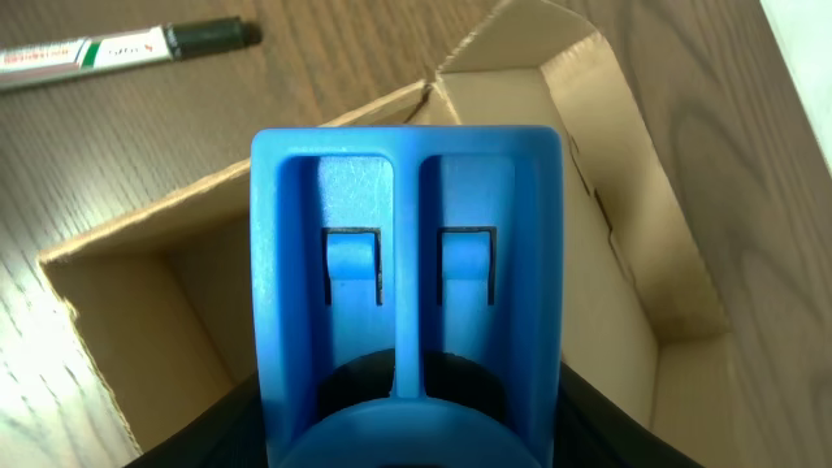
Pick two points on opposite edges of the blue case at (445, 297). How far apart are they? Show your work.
True size ≈ 5.1 cm
Edges: (254, 297), (560, 297)
Apparent size = 560 − 254 = 306 px
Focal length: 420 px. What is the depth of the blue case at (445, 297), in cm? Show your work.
Depth = focal length × true size / apparent size = 420 × 5.1 / 306 = 7.0 cm
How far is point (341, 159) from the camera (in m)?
0.075
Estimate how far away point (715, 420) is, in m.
0.207
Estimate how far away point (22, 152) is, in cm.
20.5
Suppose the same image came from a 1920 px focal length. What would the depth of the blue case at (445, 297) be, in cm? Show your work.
Depth = focal length × true size / apparent size = 1920 × 5.1 / 306 = 32.0 cm
